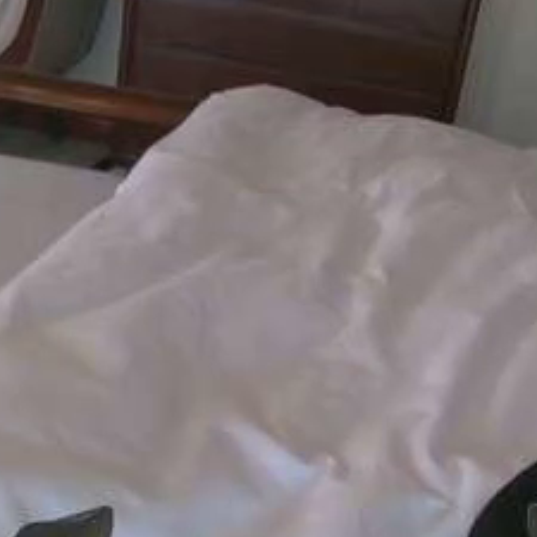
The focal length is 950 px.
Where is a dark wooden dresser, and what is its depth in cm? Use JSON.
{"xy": [366, 29], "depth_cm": 302.8}
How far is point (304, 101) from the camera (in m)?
1.65
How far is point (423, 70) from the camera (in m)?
3.06
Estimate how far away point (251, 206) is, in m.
1.01
